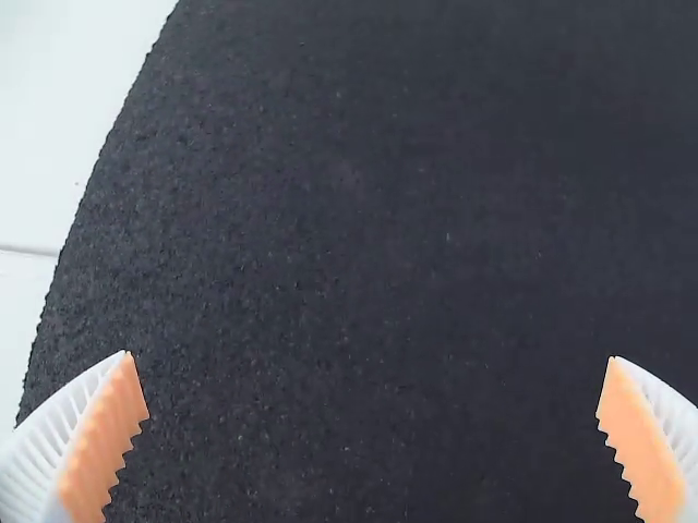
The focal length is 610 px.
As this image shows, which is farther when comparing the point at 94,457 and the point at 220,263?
the point at 220,263

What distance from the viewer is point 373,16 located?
1.055 ft

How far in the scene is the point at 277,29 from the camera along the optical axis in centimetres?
31.0

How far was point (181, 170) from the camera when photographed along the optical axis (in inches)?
10.14

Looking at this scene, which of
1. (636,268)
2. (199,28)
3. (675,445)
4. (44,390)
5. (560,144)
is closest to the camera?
(675,445)

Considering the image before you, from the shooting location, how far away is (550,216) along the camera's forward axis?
0.260 m

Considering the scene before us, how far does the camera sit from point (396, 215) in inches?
9.98

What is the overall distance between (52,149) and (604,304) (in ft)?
0.931

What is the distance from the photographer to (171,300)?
22.7cm

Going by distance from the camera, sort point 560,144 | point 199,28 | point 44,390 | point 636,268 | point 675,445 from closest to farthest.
1. point 675,445
2. point 44,390
3. point 636,268
4. point 560,144
5. point 199,28

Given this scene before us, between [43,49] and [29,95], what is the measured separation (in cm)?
4.6

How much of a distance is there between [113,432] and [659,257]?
24.0cm

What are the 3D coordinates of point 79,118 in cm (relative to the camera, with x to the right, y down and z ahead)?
(-16.3, -8.5, 28.2)

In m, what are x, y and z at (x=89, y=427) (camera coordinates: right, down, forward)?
(-0.052, 0.028, 0.095)

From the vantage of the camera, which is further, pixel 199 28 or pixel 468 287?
pixel 199 28

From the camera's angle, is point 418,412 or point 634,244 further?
point 634,244

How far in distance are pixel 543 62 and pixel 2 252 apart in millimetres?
312

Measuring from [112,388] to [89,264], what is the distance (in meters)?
0.145

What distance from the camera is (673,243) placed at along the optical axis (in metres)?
0.259

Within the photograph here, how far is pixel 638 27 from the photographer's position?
34.9 cm

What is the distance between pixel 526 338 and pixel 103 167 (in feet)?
0.675

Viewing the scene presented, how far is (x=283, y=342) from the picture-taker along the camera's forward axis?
0.222 m

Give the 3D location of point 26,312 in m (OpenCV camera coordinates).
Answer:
(-0.161, 0.018, 0.233)
